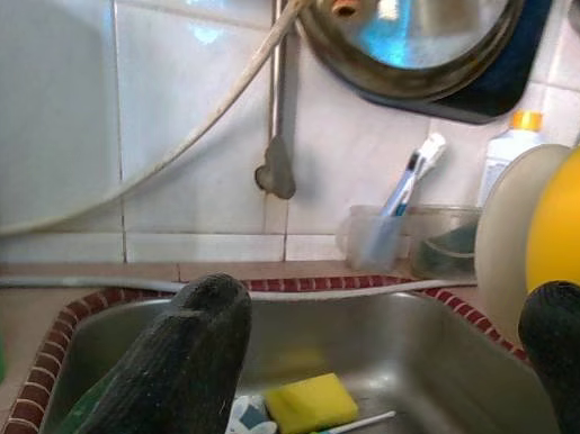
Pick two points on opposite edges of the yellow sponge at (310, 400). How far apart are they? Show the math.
True size ≈ 6.4 cm
Edges: (304, 380), (319, 430)
Apparent size = √((319 - 304)² + (430 - 380)²) = 52 px
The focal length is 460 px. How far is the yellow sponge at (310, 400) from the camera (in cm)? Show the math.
Distance from the camera = focal length · true size / apparent size = 460 · 6.4 / 52 = 56.6 cm
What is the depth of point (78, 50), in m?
0.44
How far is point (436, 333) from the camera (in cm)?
54.9
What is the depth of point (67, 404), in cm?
32.1
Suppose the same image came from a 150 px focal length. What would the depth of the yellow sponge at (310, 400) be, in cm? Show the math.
Distance from the camera = focal length · true size / apparent size = 150 · 6.4 / 52 = 18.5 cm
